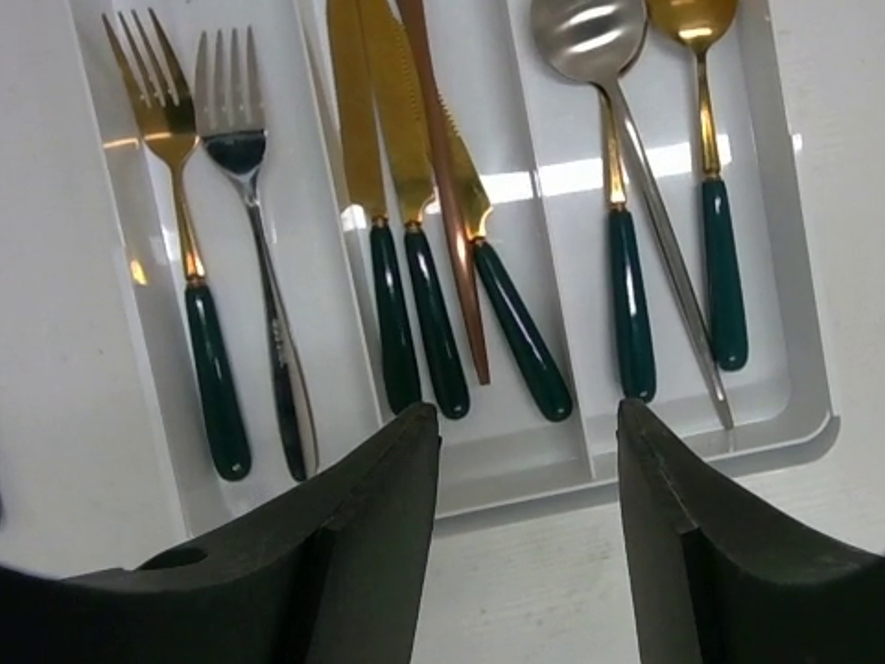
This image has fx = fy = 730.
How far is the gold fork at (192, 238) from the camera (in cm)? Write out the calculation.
Physical size ≈ 19.2 cm
Edge pixels: (135, 11), (250, 469)
Apparent size = √((250 - 135)² + (469 - 11)²) = 472 px
Depth = focal length · physical size / apparent size = 730 · 19.2 / 472 = 29.7 cm
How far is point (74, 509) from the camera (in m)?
0.31
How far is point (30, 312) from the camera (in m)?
0.30
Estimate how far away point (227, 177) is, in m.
0.30
